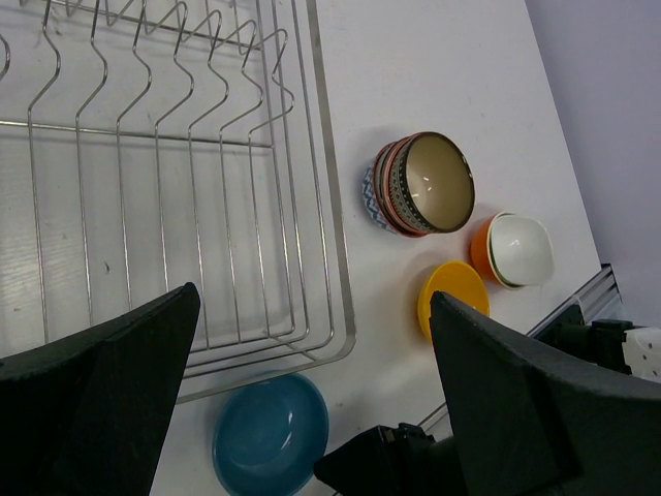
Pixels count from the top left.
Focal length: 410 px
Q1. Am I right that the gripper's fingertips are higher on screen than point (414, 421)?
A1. Yes.

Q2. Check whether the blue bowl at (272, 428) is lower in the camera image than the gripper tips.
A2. Yes.

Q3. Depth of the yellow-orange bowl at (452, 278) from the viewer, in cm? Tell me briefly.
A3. It's roughly 54 cm from the lens.

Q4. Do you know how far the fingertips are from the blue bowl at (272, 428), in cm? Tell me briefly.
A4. 31 cm from the fingertips.

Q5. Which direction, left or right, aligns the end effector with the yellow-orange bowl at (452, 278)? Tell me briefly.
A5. I'm going with right.

